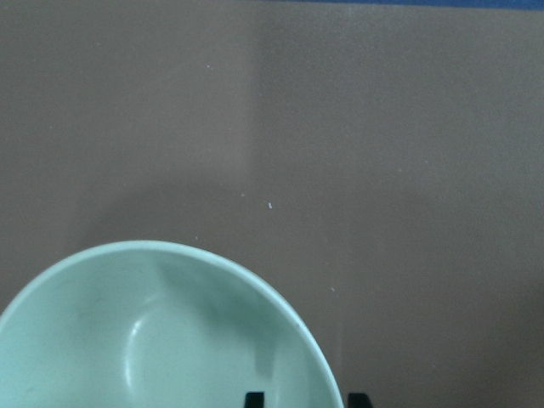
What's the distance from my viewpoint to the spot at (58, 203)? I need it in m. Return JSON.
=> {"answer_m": 0.197}
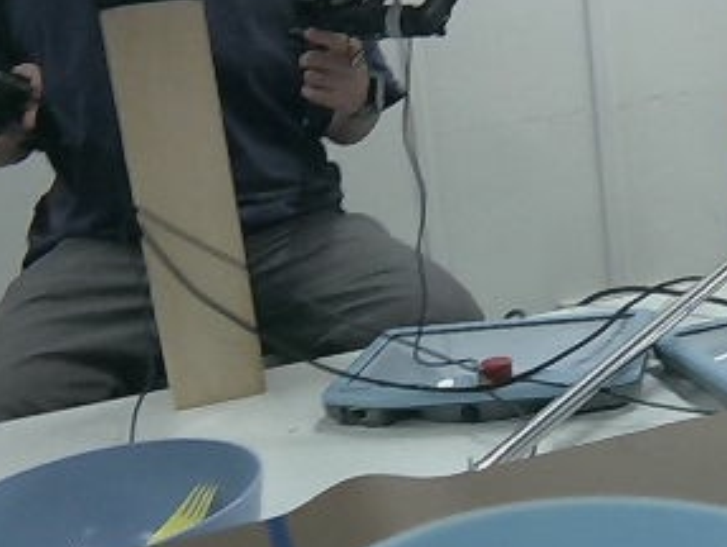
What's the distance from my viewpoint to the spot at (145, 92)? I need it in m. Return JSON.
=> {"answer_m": 1.167}
